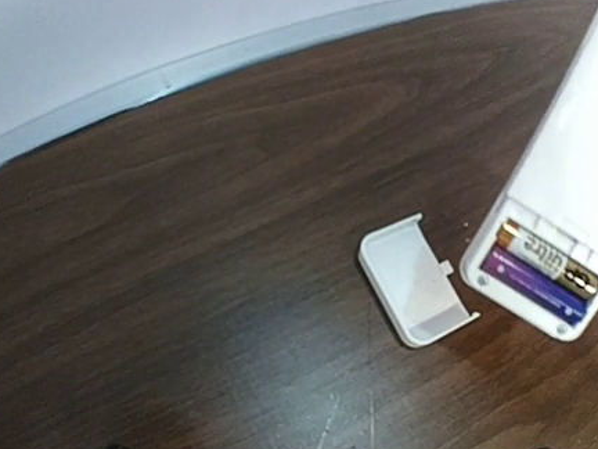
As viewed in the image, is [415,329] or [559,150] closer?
[559,150]

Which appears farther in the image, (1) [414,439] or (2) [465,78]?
(2) [465,78]

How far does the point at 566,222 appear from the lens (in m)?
0.140

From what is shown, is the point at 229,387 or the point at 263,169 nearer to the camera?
the point at 229,387

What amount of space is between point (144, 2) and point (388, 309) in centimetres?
20.1

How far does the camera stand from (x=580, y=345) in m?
0.203

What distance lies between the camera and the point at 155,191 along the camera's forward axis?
216 mm

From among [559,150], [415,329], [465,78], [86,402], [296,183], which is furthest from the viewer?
[465,78]

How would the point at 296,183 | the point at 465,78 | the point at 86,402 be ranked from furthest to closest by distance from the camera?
the point at 465,78
the point at 296,183
the point at 86,402

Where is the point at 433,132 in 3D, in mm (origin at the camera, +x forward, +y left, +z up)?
(251, -76, 52)

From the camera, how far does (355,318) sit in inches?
7.86

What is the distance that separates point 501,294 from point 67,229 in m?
0.190

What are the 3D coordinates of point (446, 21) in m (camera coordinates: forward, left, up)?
(0.301, -0.104, 0.146)

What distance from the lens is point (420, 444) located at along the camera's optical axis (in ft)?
0.581

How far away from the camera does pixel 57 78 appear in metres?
0.231

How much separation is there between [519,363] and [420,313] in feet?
0.185

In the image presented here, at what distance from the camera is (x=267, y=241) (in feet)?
0.693

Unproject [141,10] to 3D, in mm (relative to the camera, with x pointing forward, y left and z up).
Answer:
(228, 87, 117)

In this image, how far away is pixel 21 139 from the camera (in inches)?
8.91

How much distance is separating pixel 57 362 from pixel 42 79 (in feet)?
0.501

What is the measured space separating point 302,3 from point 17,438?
0.293m

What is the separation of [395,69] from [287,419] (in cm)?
20.6

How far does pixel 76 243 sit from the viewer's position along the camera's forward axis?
201 millimetres
